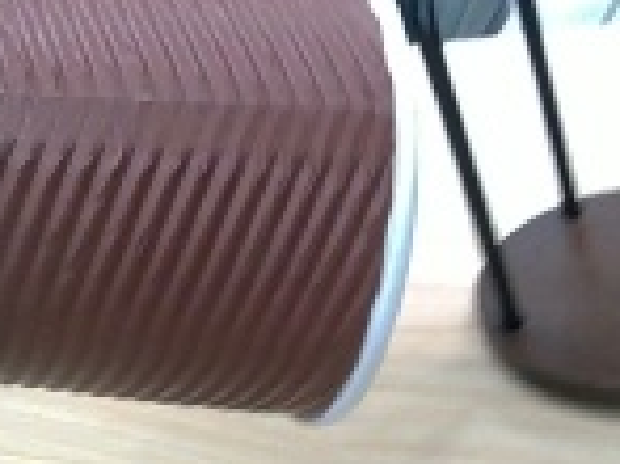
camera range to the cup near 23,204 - 5.6 inches
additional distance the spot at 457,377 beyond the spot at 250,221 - 6.5 inches
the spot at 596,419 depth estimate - 10.9 inches
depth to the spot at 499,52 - 20.7 inches
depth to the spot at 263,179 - 5.7 inches
